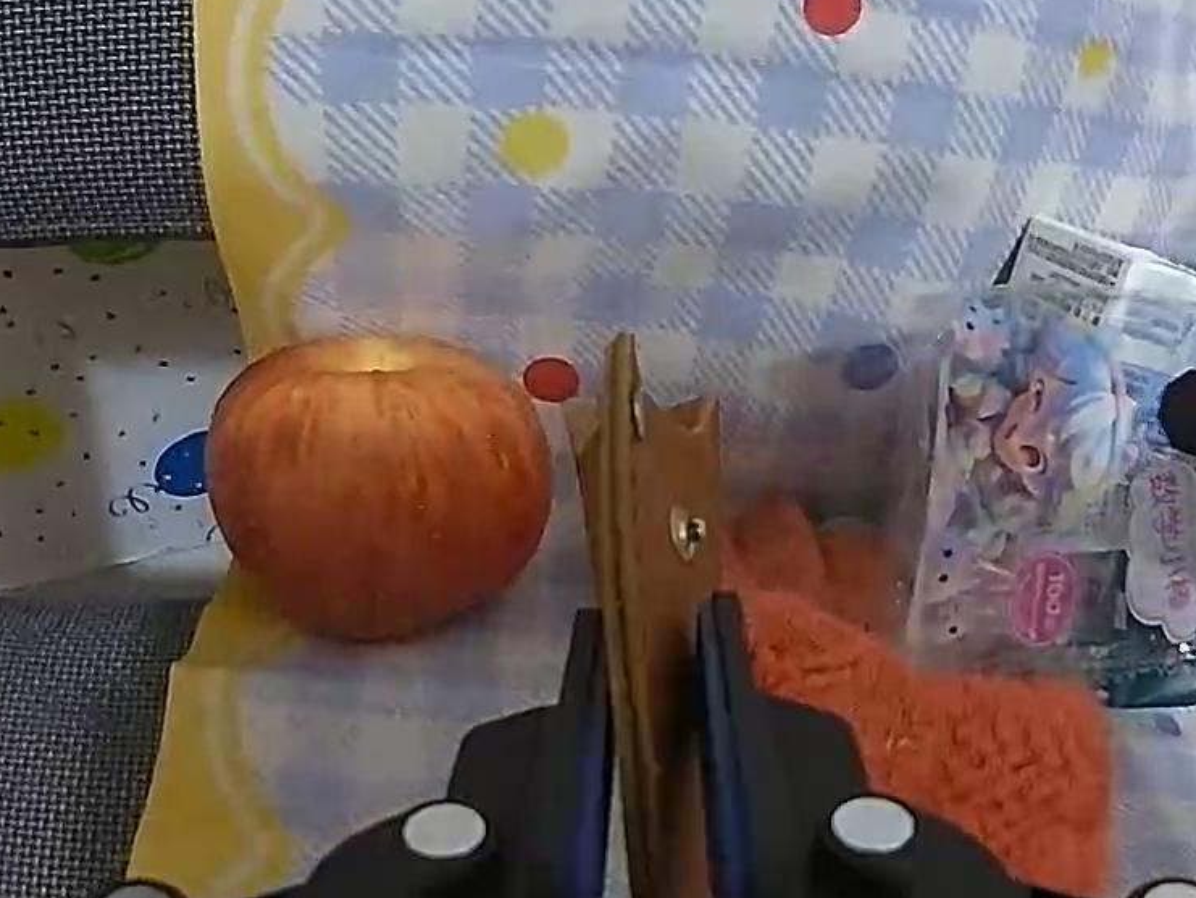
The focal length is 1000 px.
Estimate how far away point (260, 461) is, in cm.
20.2
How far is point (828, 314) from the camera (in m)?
0.250
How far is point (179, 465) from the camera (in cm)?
42.2
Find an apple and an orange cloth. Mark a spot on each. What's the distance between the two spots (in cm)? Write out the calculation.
Apple: pixel (380, 480), depth ~ 20.2 cm
Orange cloth: pixel (998, 758), depth ~ 17.5 cm
Gap in the image plane ~ 13.4 cm
Depth gap = 20.2 - 17.5 = 2.7 cm
Total distance = sqrt(gap in the image plane**2 + depth gap**2) = sqrt(13.4**2 + 2.7**2) = 13.7 cm
